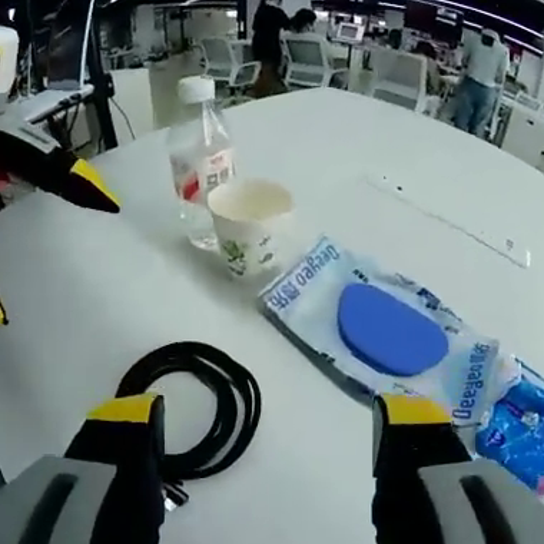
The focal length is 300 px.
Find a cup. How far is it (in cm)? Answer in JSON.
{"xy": [251, 208], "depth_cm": 25.9}
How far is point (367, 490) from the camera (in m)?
0.151
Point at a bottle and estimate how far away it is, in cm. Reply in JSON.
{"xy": [199, 143], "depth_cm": 24.0}
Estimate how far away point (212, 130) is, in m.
0.241
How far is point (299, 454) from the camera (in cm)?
17.4
